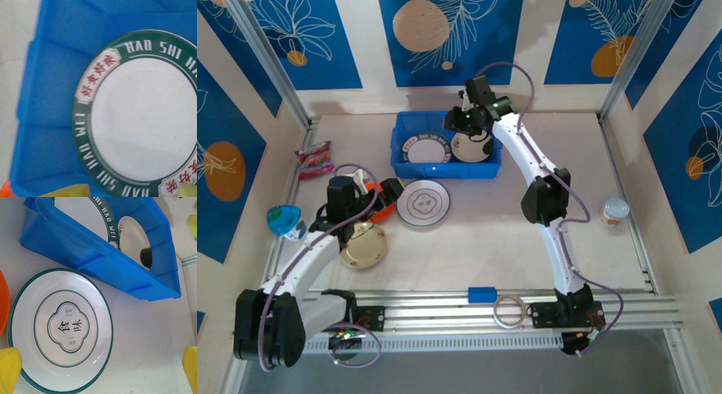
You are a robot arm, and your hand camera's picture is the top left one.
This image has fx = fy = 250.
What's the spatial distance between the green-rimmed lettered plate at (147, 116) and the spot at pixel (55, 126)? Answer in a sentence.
That's roughly 4.4 in.
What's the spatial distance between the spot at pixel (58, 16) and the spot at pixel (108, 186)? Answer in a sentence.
That's roughly 7.7 in.
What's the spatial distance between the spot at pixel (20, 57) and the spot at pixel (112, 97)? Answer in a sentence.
That's roughly 9.4 in.
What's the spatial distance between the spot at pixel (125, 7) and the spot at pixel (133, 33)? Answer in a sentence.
That's roughly 1.7 in.
